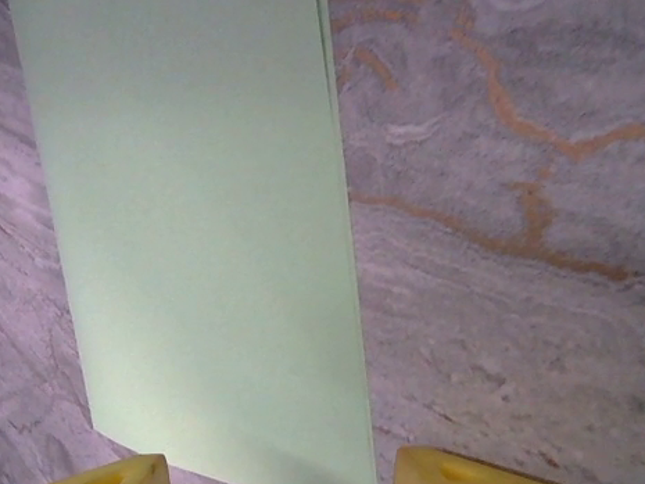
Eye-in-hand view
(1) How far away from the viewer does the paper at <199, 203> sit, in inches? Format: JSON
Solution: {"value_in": 4.5}
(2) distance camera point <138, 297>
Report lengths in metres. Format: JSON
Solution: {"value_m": 0.141}
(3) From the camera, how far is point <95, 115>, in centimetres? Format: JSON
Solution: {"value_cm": 13.2}
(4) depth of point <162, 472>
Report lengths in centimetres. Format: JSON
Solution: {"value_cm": 8.7}
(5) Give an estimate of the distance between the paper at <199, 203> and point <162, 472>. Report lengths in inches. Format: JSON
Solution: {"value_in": 2.2}
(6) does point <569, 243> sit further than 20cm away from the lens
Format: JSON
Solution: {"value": false}
